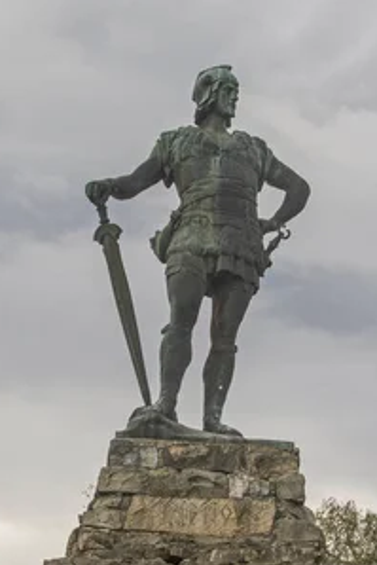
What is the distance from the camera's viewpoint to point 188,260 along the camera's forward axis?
14431mm

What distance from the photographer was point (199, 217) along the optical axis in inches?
580

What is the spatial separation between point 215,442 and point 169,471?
0.65 meters

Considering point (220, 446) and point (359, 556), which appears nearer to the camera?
point (220, 446)

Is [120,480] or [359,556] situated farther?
[359,556]

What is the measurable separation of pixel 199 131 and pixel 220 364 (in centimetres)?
288

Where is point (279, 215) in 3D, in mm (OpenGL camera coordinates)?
(1124, 830, -15509)

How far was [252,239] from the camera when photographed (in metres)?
14.8

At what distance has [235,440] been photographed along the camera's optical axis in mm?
13603

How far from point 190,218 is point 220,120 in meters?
1.47

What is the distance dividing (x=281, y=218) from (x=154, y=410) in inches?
124

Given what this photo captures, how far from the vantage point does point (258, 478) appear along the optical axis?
1324 centimetres

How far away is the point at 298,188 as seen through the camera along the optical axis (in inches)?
615

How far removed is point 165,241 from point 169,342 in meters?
1.41

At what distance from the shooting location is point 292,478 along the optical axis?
13.2m

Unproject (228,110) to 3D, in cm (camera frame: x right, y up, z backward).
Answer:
(49, 210, -1547)

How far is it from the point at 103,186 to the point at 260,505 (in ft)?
14.7

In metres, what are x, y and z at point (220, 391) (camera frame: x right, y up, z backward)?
(0.38, -1.28, -14.62)

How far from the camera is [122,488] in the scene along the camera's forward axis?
13040 millimetres

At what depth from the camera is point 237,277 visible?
14.6 m
